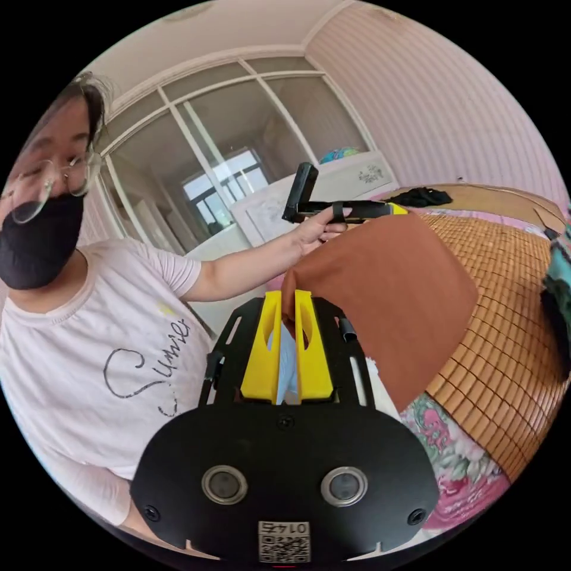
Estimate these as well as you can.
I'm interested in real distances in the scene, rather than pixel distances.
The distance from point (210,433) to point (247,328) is 0.055 m.
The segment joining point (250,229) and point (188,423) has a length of 1.444 m.
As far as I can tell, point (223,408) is 0.047 m from the camera.
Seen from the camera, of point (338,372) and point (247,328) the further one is point (247,328).
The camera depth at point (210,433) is 0.038 m.
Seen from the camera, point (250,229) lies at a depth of 1.341 m.
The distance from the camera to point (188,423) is 0.040 m.
